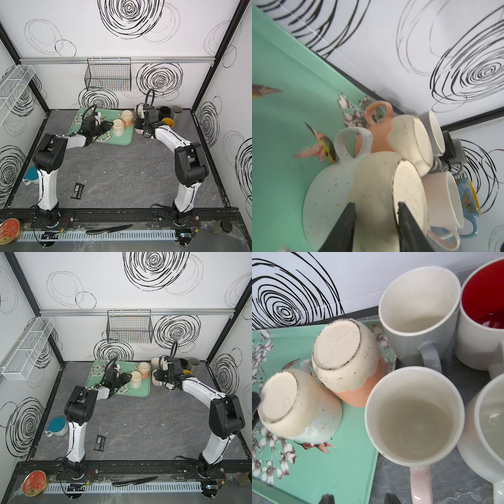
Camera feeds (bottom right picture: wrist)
The green tray near <330, 478> lies ahead of the gripper tips, along the gripper axis, by 4.9 inches.
The left-right offset of the green tray near <330, 478> with respect to the end effector is 1.7 inches to the left.
